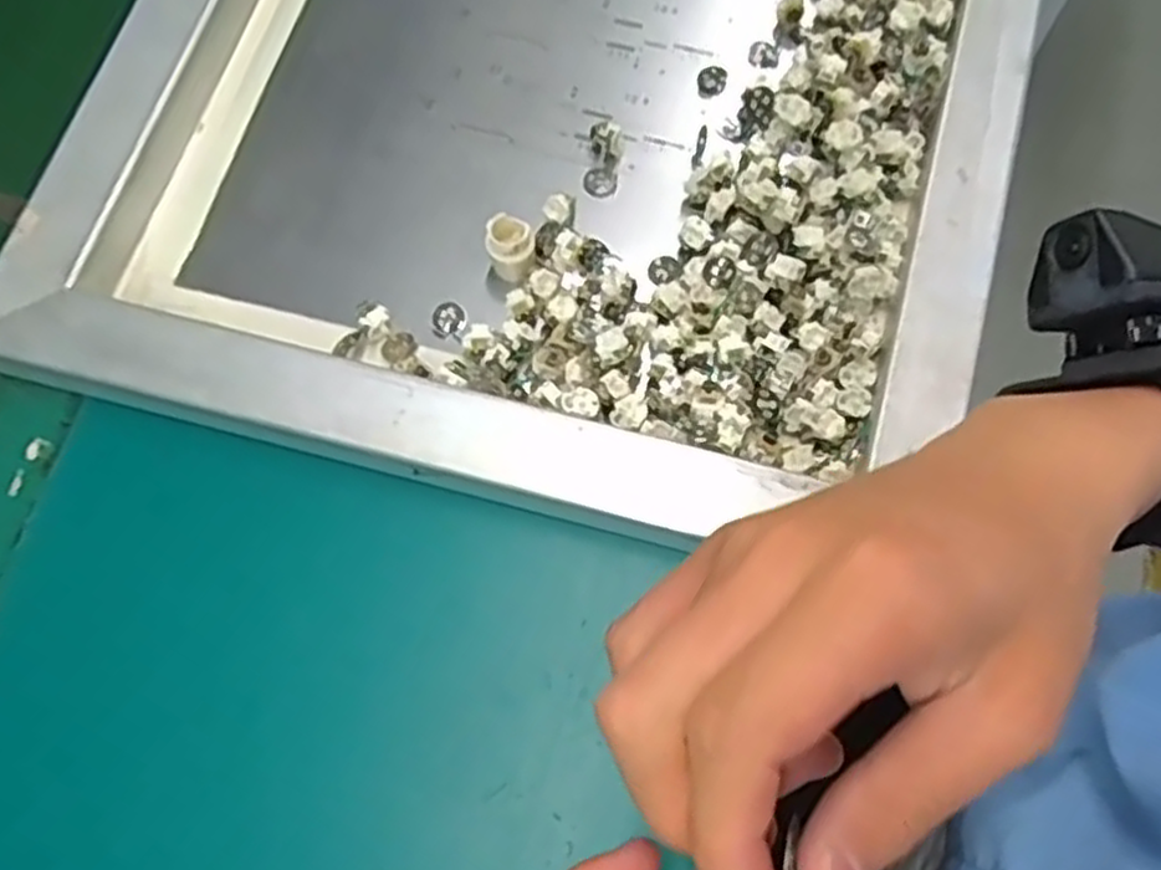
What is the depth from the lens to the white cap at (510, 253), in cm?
40.1
